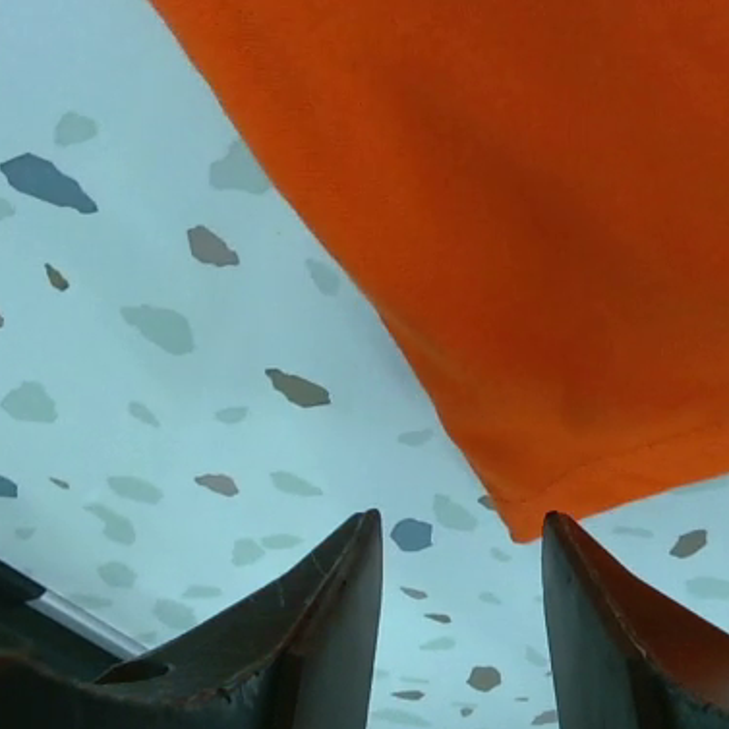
Please report the distance between the fingertips and the orange cloth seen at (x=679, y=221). Use metres.
Answer:
0.070 m
